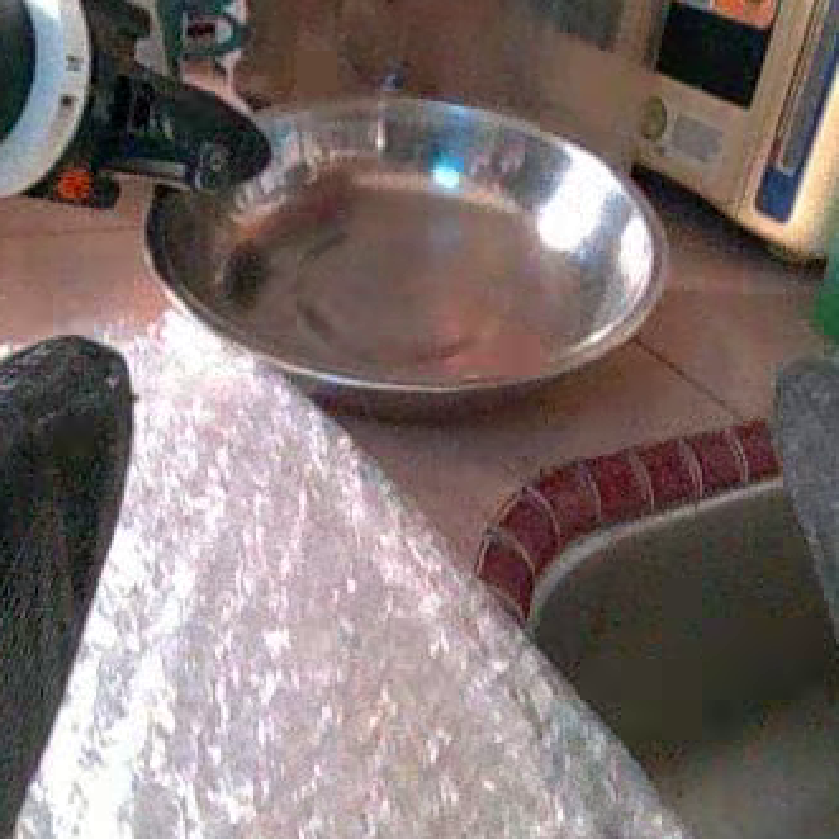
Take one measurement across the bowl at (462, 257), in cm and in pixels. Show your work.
Real size ≈ 15.7 cm
Edges: (150, 257), (665, 257)
Size in pixels = 665 − 150 = 515 px
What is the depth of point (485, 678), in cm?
18.9
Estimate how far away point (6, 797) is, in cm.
7.1
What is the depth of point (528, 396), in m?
0.318
